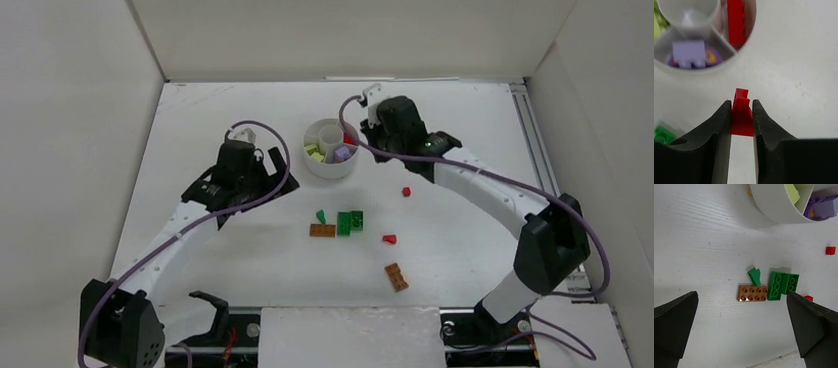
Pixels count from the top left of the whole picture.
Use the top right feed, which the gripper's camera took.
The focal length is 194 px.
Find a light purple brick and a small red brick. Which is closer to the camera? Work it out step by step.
Light purple brick: at (688, 51), depth ≈ 19.5 cm
Small red brick: at (741, 96), depth ≈ 14.7 cm
Depths: 14.7 < 19.5
Answer: small red brick
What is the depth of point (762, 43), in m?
0.318
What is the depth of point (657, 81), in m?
0.300
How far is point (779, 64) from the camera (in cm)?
32.0
